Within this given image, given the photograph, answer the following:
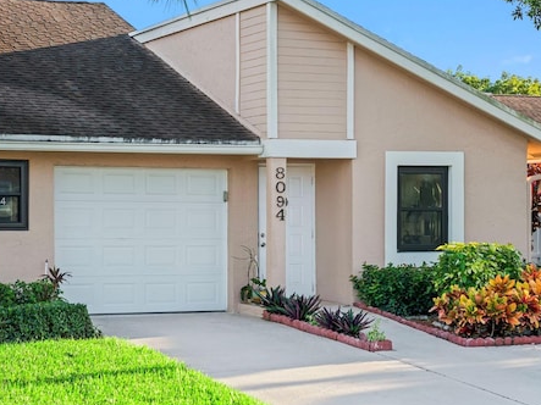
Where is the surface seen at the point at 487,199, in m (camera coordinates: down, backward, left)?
(-0.05, -15.81, -3.73)

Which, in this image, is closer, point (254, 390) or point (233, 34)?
point (254, 390)

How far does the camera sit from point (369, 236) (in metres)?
14.9

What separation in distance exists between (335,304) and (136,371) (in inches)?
243

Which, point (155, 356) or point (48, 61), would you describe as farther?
point (48, 61)

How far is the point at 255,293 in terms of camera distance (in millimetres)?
14281

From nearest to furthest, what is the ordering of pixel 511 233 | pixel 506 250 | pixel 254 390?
pixel 254 390 < pixel 506 250 < pixel 511 233

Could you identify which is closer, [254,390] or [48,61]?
[254,390]

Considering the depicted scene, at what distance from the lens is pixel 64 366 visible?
955cm

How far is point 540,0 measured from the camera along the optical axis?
19.1 metres

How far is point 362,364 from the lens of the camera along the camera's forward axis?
1041 centimetres

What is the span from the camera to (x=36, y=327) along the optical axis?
11.3 m

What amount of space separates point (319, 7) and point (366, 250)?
13.0ft

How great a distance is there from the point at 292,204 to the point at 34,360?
255 inches

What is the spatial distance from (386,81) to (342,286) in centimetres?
344

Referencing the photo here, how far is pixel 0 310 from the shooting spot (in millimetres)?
11256

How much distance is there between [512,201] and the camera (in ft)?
52.5

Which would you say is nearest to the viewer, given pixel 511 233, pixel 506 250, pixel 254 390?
pixel 254 390

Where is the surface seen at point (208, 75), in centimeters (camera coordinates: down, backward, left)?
(-222, -1585, 108)

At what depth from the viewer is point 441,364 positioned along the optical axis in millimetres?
10539

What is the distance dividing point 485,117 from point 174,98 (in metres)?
5.33

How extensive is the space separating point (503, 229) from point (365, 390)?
7683 millimetres

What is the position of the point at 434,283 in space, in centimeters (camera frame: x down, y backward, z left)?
(116, -1316, -234)
